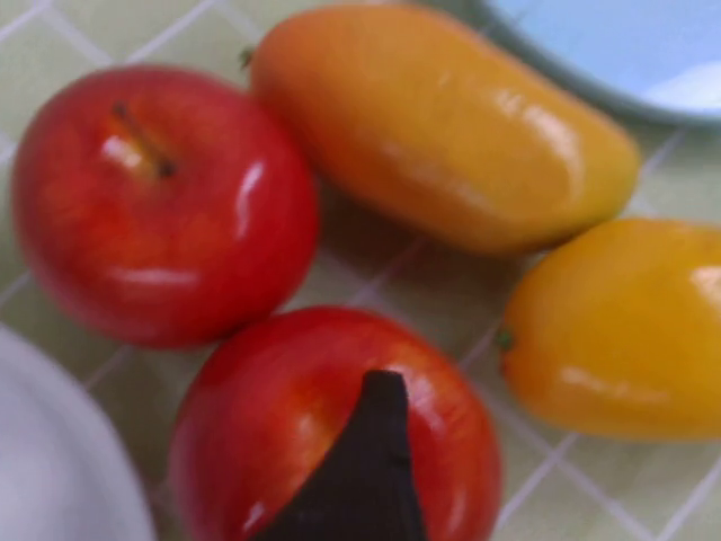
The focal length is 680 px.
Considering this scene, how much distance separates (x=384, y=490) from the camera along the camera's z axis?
0.234 feet

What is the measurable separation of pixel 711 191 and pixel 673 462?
0.325 ft

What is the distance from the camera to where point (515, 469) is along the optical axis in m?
0.215

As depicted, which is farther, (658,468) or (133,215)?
(658,468)

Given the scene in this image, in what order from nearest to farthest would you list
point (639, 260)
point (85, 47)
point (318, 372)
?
point (318, 372), point (639, 260), point (85, 47)

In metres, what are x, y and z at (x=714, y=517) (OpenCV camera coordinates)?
(0.113, 0.073, 0.216)

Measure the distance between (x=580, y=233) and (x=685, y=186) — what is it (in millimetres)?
80

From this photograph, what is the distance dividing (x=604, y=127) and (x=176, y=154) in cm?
12.0

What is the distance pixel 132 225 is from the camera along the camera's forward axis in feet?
0.522

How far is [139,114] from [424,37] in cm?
8.1

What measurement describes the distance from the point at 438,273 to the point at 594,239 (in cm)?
6.1

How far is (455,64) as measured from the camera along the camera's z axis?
7.45 inches

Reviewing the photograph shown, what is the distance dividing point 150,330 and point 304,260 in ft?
0.142

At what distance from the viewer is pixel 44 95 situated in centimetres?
24.1

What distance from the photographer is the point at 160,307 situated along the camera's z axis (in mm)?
164

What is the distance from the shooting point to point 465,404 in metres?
0.157

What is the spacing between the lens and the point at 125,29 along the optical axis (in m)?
0.251

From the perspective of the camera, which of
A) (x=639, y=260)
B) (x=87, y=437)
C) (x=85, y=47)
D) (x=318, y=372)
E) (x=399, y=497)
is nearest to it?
(x=399, y=497)

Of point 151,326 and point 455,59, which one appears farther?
point 455,59

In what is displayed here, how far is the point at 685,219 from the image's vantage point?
0.245 m

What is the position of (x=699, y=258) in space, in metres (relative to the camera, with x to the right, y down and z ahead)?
(0.085, -0.007, 0.172)

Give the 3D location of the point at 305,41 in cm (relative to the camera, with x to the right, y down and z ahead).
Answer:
(-1.4, -6.9, 19.3)
